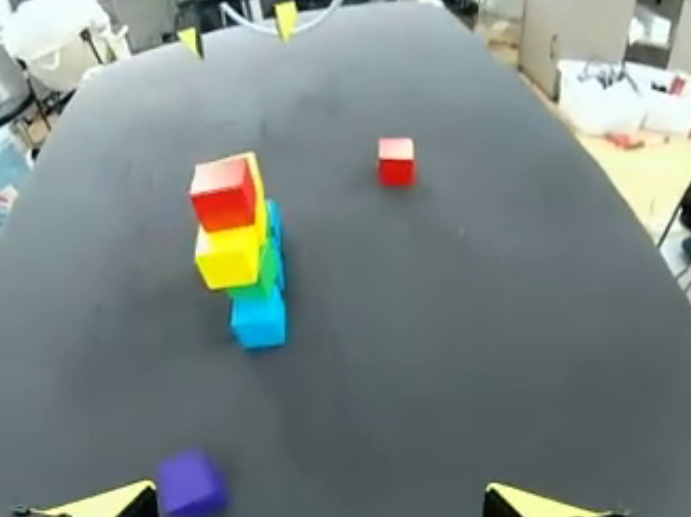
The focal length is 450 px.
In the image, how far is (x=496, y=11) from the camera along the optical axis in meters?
2.453

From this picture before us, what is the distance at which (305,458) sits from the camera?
0.248 metres

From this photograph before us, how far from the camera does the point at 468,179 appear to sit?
40.4cm

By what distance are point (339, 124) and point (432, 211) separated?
168 mm

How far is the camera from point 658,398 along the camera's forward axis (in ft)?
0.819

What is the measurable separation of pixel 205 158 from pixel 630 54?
7.438 ft

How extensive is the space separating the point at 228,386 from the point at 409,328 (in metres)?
0.130

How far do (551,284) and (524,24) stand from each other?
219.9cm

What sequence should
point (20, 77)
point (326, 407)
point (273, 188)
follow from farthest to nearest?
point (20, 77), point (273, 188), point (326, 407)

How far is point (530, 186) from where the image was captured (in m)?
0.395

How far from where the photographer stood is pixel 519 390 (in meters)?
0.266

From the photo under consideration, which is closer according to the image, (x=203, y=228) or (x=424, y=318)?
(x=203, y=228)

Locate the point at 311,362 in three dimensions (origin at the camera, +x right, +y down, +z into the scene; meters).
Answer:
(-0.023, 0.069, 0.292)

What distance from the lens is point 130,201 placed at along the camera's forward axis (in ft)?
1.413

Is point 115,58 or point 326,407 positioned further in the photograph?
point 115,58

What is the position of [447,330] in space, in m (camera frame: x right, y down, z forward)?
(0.071, 0.048, 0.300)

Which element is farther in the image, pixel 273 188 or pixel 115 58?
pixel 115 58

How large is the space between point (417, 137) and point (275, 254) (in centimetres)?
22.2

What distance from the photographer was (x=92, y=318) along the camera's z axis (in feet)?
1.093

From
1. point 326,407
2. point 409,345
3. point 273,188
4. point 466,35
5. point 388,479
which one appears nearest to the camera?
point 388,479

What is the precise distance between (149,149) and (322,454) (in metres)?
0.413

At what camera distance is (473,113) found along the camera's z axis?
48.1 centimetres

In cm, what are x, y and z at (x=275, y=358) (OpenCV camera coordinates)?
(-4.8, 6.7, 29.6)
